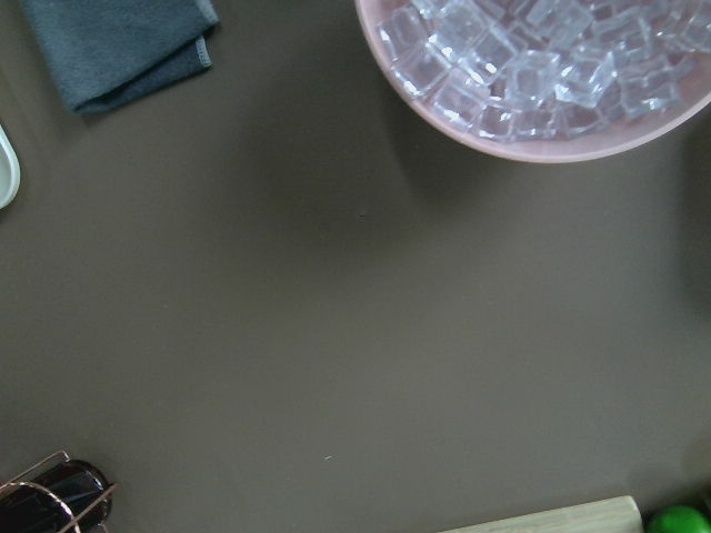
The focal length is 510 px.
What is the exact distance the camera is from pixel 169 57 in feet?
1.212

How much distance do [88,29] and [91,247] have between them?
0.164 meters

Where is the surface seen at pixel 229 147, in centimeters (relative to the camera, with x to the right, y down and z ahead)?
(-9.5, -8.7, 38.2)

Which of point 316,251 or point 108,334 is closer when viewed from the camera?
point 316,251

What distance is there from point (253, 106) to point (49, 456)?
0.369 meters

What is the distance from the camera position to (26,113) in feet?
1.311

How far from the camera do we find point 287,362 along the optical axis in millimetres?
413

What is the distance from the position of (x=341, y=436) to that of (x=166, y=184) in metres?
0.244

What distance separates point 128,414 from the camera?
44.6 centimetres

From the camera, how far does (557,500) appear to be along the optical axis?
0.405 m

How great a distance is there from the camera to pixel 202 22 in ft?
1.176

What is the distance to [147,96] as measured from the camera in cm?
38.3

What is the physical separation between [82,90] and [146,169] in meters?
0.069

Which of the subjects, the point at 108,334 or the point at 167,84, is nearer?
the point at 167,84

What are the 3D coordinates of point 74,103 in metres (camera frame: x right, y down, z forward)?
(-0.206, -0.118, 0.374)

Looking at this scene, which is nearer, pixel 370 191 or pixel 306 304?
pixel 370 191

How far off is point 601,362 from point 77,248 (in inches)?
16.47

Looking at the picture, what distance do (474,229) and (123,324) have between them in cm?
29.5

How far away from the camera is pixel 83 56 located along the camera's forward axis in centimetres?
37.0

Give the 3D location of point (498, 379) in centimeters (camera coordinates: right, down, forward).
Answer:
(10.7, 8.7, 39.1)

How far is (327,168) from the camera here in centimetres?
37.5
